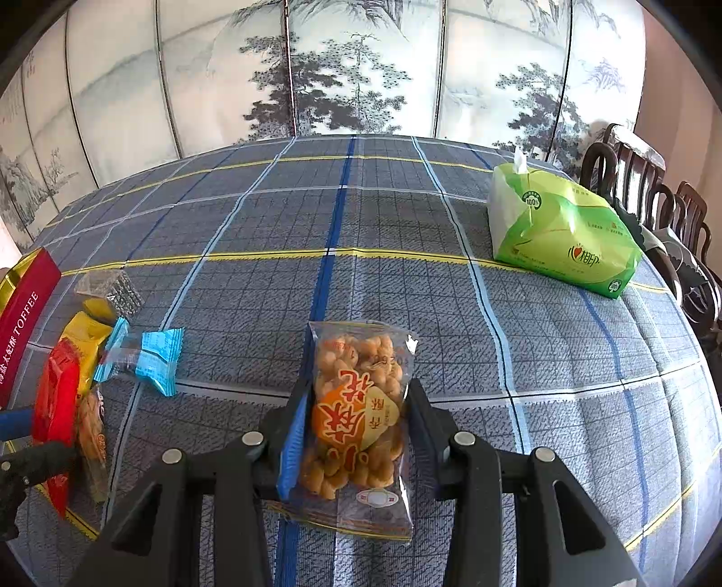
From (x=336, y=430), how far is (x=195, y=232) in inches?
8.87

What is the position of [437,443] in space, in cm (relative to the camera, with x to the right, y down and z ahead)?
(2.5, 3.9, 7.4)

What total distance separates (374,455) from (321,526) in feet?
0.128

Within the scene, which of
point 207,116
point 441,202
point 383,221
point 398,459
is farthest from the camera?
point 207,116

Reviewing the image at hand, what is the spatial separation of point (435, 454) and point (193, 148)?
1169 mm

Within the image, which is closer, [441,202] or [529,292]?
[529,292]

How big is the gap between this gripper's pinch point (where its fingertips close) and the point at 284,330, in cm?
5.3

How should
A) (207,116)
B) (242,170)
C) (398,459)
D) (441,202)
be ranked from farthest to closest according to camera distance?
(207,116) → (242,170) → (441,202) → (398,459)

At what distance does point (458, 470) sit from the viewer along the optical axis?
66mm

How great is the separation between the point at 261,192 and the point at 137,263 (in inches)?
5.85

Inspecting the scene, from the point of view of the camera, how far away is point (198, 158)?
1.307 feet

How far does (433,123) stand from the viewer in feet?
2.590

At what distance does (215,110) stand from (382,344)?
40.73 inches

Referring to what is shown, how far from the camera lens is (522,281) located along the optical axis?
177 millimetres

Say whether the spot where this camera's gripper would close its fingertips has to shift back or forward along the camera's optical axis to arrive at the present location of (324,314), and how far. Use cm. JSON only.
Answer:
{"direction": "forward", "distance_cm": 2.8}

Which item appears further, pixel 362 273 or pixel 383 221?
pixel 383 221

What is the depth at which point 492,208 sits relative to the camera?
0.208 metres

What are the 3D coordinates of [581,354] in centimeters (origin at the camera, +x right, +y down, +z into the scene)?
(14.6, 2.7, 13.4)

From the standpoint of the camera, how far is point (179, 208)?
0.260 m

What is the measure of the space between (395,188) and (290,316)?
0.187 metres

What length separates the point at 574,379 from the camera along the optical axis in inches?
4.86

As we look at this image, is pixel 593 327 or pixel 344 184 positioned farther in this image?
pixel 344 184

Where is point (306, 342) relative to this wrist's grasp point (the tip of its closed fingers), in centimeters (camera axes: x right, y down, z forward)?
(-2.7, -2.1, 1.2)

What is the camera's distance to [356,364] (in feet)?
0.369

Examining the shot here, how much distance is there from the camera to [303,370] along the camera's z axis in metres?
0.131

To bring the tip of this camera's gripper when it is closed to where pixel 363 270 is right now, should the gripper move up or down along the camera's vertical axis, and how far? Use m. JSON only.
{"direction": "up", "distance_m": 0.064}

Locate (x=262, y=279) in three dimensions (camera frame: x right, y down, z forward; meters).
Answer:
(-0.062, -0.022, 0.177)
